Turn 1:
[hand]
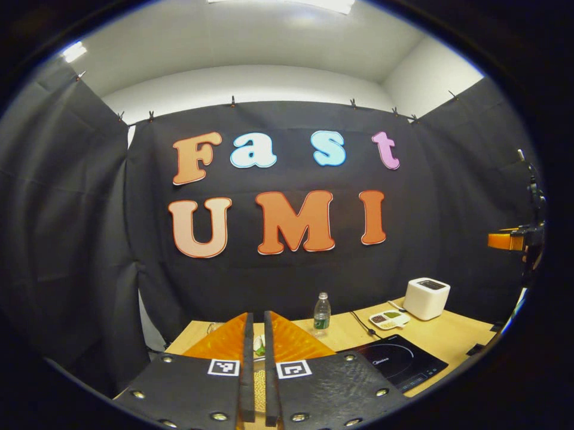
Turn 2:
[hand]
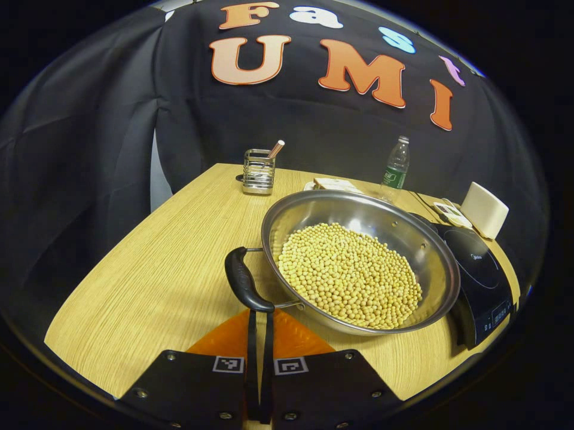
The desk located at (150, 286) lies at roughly 176mm from the camera.
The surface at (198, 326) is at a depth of 150mm.
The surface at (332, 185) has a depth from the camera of 469mm.
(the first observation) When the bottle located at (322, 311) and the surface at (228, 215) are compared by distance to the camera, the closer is the bottle located at (322, 311).
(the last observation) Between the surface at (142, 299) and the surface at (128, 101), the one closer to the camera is the surface at (142, 299).
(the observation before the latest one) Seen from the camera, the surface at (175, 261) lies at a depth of 801mm.
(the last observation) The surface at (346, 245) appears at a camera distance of 294mm.
